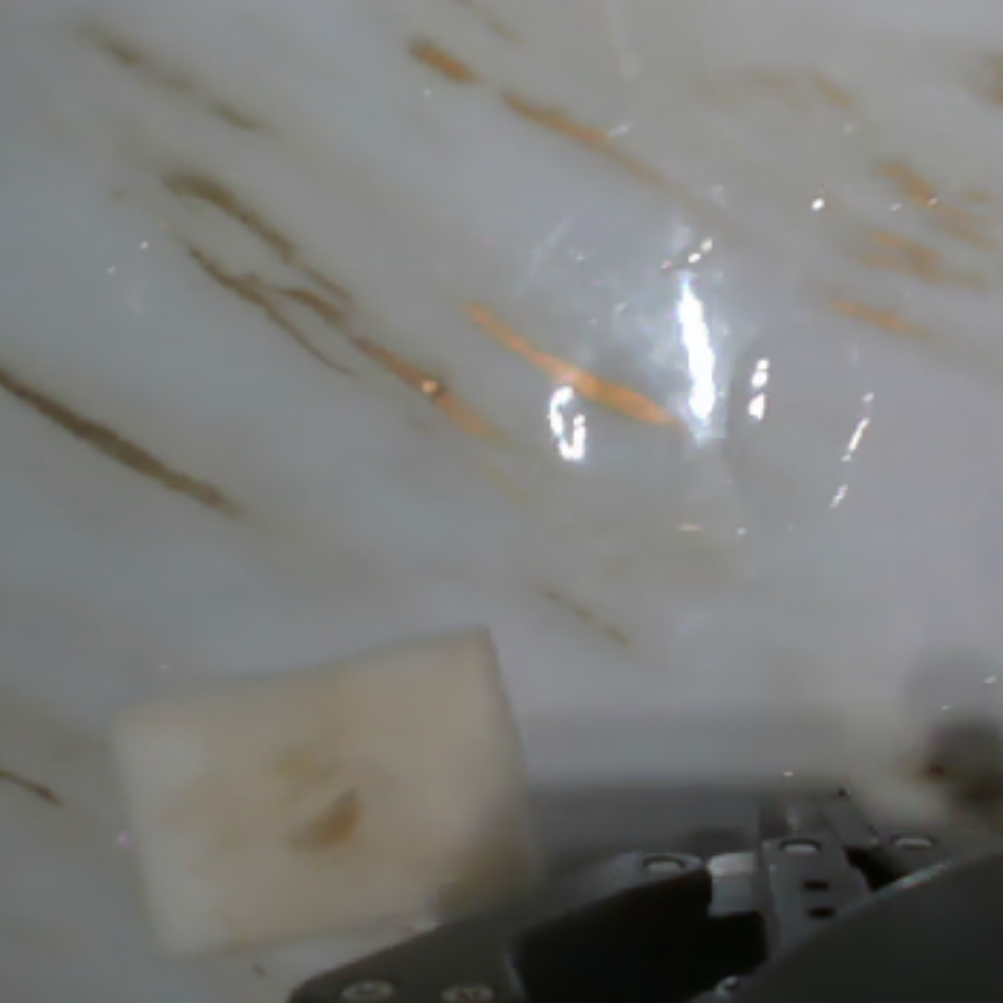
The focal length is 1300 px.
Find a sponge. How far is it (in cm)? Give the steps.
Position in the image: (327, 788)
Edge pixels: (135, 838), (518, 758)
Size in pixels = sqrt((518 - 135)**2 + (838 - 758)**2) = 391 px
True size ~ 9.9 cm
Distance = focal length * true size / size in pixels = 1300 * 9.9 / 391 = 32.9 cm
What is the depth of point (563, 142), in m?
0.361
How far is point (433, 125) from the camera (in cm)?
36.2
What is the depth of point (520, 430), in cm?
35.9
